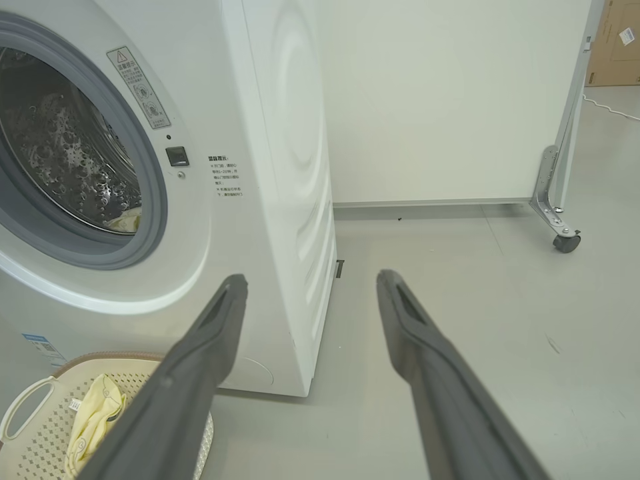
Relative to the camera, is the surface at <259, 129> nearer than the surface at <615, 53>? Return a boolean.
true
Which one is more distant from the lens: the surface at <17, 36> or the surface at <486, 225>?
the surface at <486, 225>
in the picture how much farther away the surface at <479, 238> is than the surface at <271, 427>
380 millimetres
